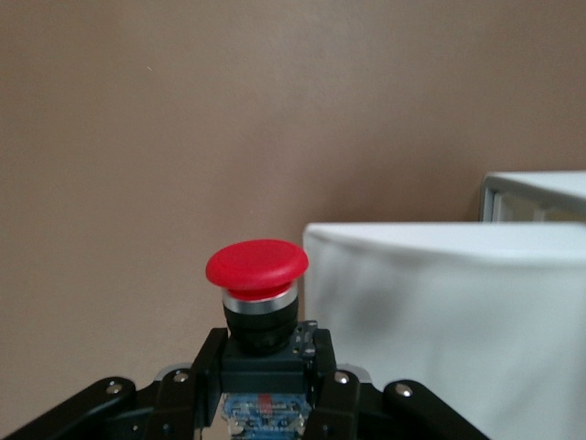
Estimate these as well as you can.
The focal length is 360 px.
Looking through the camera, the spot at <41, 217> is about 382 millimeters away.
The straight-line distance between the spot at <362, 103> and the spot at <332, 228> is 153 millimeters.
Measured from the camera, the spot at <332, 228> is 231 millimeters away.
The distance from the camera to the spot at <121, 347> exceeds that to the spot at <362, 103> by 91 millimeters.
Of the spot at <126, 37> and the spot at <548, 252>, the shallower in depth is the spot at <548, 252>.
